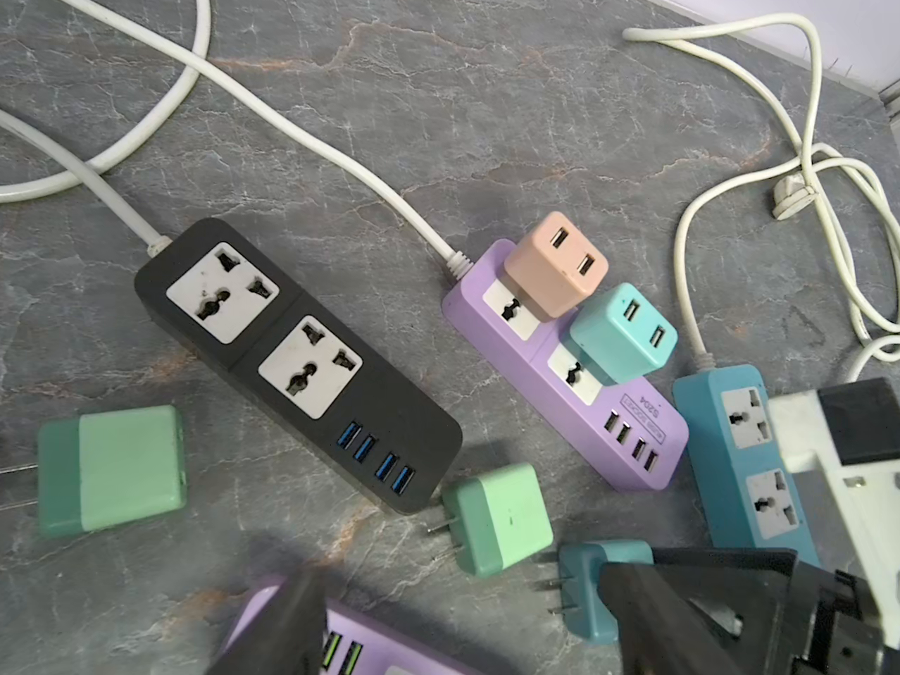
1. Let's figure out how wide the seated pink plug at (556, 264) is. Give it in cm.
That'd be about 4.3 cm.
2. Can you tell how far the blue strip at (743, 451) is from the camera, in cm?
Around 29.5 cm.
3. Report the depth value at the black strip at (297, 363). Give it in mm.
Close to 217 mm.
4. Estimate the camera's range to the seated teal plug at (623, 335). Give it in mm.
The seated teal plug at (623, 335) sits about 232 mm away.
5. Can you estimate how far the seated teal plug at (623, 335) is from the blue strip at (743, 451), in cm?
13.3 cm or so.
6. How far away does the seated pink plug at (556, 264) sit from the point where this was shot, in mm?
Roughly 229 mm.
